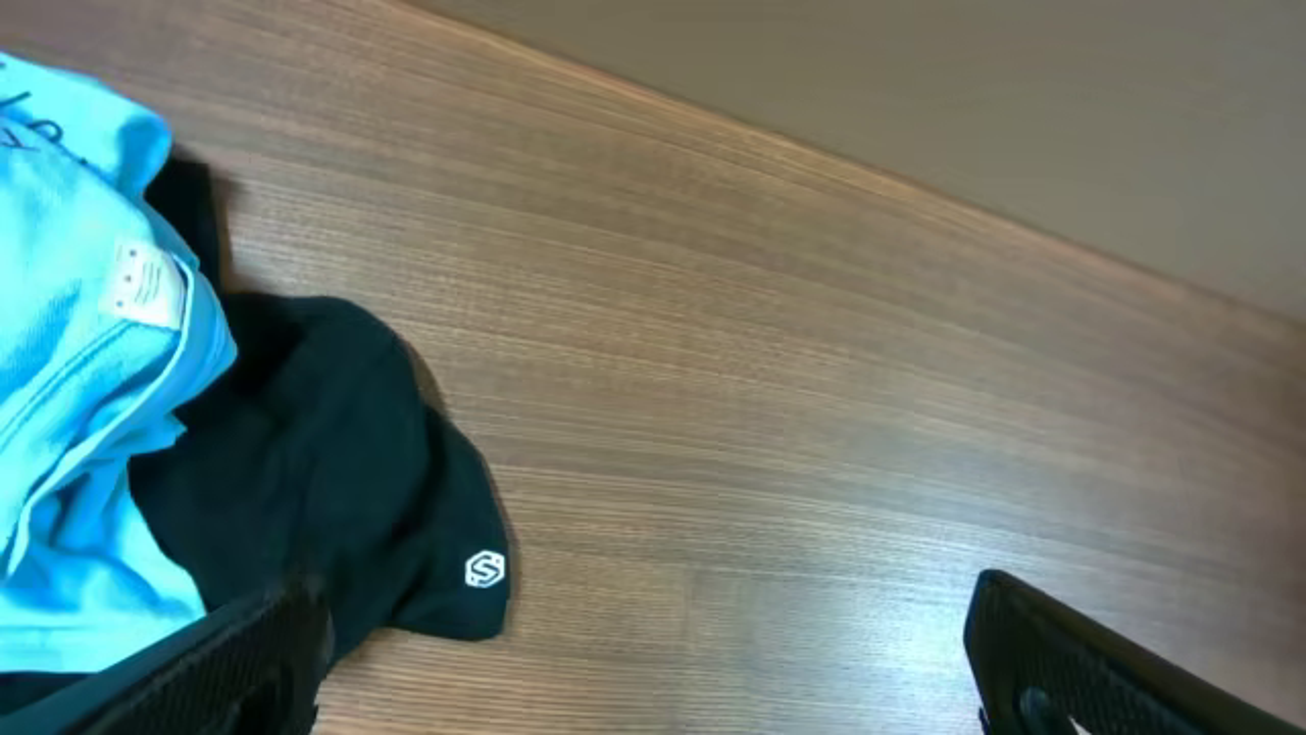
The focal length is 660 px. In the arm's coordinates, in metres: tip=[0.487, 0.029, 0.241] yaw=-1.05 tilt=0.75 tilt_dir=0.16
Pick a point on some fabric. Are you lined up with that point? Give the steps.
Fabric: at (115, 337)
Spot straight below the gripper: (495, 549)
Gap right in the picture ≈ -0.139 m
Gap up in the picture ≈ 0.072 m
Picture right, in the arm's axes = (cos(yaw), sin(yaw)) = (cos(-1.05), sin(-1.05)) = (0.498, -0.867)
Picture up, in the arm's axes = (-sin(yaw), cos(yaw)) = (0.867, 0.498)
Move = gap right × picture right + gap up × picture up = -0.139 × (0.498, -0.867) + 0.072 × (0.867, 0.498) = (-0.007, 0.156) m
New position = tip + move = (0.487, 0.029) + (-0.007, 0.156) = (0.480, 0.185) m
Length of the move = √((-0.007)² + 0.156²) = 0.156 m
Lined up (within 0.02 m)? 0.156 ≥ 0.02, so no
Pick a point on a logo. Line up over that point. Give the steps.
Logo: at (486, 568)
Spot straight below the gripper: (495, 549)
Gap right in the picture ≈ -0.003 m
Gap up in the picture ≈ -0.010 m
Picture right, in the arm's axes = (cos(yaw), sin(yaw)) = (cos(-1.05), sin(-1.05)) = (0.498, -0.867)
Picture up, in the arm's axes = (-sin(yaw), cos(yaw)) = (0.867, 0.498)
Move = gap right × picture right + gap up × picture up = -0.003 × (0.498, -0.867) + (-0.010) × (0.867, 0.498) = (-0.010, -0.002) m
New position = tip + move = (0.487, 0.029) + (-0.010, -0.002) = (0.477, 0.027) m
Length of the move = √((-0.010)² + (-0.002)²) = 0.010 m
Lined up to begin with (within 0.02 m)? 0.010 < 0.02, so yes
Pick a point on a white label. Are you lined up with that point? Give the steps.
White label: at (143, 299)
Spot straight below the gripper: (495, 549)
Gap right in the picture ≈ -0.131 m
Gap up in the picture ≈ 0.085 m
Picture right, in the arm's axes = (cos(yaw), sin(yaw)) = (cos(-1.05), sin(-1.05)) = (0.498, -0.867)
Picture up, in the arm's axes = (-sin(yaw), cos(yaw)) = (0.867, 0.498)
Move = gap right × picture right + gap up × picture up = -0.131 × (0.498, -0.867) + 0.085 × (0.867, 0.498) = (0.008, 0.156) m
New position = tip + move = (0.487, 0.029) + (0.008, 0.156) = (0.495, 0.185) m
Length of the move = √(0.008² + 0.156²) = 0.156 m
Lined up (within 0.02 m)? 0.156 ≥ 0.02, so no
